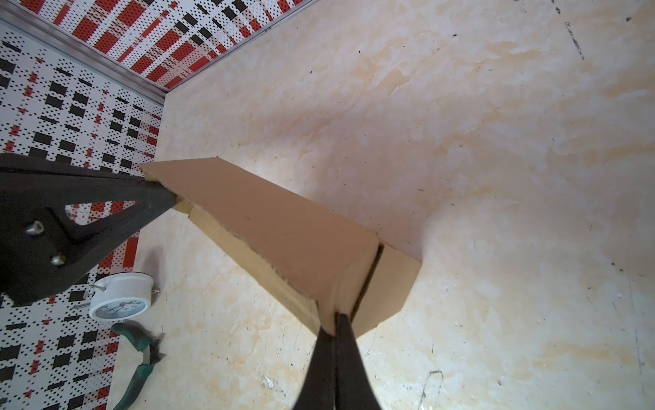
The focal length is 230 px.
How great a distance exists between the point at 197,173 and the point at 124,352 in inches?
20.73

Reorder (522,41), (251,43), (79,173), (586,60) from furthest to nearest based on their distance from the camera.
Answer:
(251,43) > (522,41) > (586,60) > (79,173)

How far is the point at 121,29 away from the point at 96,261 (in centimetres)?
59.7

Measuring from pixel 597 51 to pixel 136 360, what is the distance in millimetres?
762

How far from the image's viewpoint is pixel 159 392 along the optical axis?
385mm

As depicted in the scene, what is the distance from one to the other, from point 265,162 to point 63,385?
0.57 meters

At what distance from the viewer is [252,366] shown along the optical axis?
1.007 ft

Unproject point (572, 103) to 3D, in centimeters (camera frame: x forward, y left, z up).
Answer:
(20.3, -21.3, 8.0)

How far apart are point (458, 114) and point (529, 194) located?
0.329ft

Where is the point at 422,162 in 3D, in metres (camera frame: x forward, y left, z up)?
(0.256, -0.100, 0.039)

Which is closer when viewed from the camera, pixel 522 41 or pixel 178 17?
pixel 522 41

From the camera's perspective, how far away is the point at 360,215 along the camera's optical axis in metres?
0.28

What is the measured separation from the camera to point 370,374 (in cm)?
23.6

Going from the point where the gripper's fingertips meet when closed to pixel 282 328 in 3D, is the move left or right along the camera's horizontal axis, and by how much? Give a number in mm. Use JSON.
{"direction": "left", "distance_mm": 62}

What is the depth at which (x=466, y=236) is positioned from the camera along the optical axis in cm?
22.1

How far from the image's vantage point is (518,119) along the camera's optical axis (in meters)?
0.22

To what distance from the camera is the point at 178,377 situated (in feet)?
1.22

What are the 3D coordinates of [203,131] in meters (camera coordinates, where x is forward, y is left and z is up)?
(0.487, 0.272, 0.136)

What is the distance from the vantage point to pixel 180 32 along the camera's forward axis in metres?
0.51

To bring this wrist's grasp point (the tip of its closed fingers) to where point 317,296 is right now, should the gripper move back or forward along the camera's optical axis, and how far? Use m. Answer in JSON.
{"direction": "back", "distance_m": 0.017}

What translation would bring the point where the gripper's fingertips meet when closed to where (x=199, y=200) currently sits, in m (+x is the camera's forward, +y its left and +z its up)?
(0.033, 0.072, 0.050)

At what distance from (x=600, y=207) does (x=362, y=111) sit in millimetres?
241

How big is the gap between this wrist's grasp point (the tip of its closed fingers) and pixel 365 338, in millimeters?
179

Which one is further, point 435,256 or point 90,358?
point 90,358

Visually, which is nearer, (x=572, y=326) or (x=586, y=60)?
(x=572, y=326)

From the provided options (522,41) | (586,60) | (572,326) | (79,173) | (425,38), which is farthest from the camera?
(425,38)

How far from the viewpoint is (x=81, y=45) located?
50.9 cm
